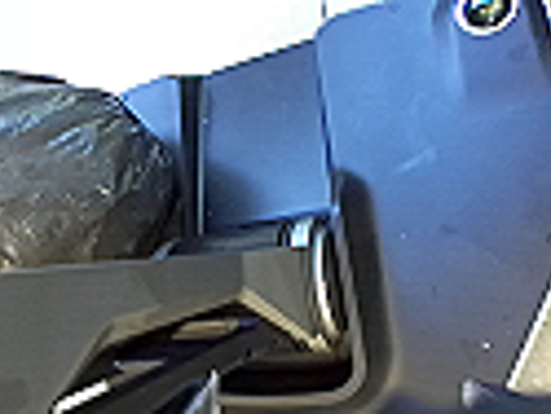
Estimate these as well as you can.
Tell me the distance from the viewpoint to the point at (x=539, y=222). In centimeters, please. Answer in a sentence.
Measured from the camera, the point at (x=539, y=222) is 35.7 cm away.
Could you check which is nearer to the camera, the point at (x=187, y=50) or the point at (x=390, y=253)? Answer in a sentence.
In the comparison between the point at (x=187, y=50) and the point at (x=390, y=253), the closer to the camera is the point at (x=390, y=253).
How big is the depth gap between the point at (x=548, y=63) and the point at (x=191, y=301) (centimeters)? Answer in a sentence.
From the viewpoint, the point at (x=548, y=63) is farther than the point at (x=191, y=301) by approximately 16.0 cm.
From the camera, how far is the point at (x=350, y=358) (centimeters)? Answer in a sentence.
The distance between the lens and the point at (x=350, y=358) is 38.0 cm.
